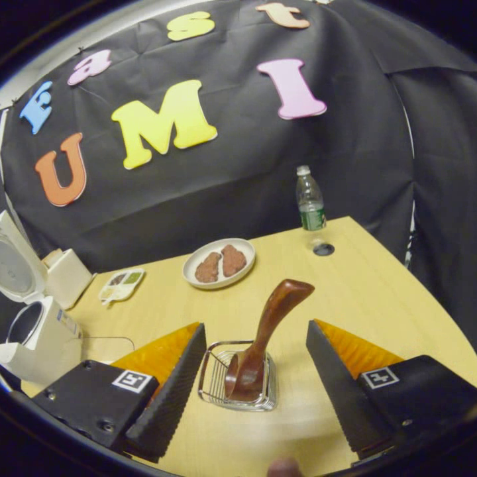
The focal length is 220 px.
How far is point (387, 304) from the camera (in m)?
0.301
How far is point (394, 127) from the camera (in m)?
0.582
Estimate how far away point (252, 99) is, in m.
0.571
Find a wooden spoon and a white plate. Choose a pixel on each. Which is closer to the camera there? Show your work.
Wooden spoon: at (246, 371), depth ~ 17.9 cm
White plate: at (242, 246), depth ~ 59.0 cm
Compare the depths: 17.9 < 59.0
Closer to the camera: wooden spoon
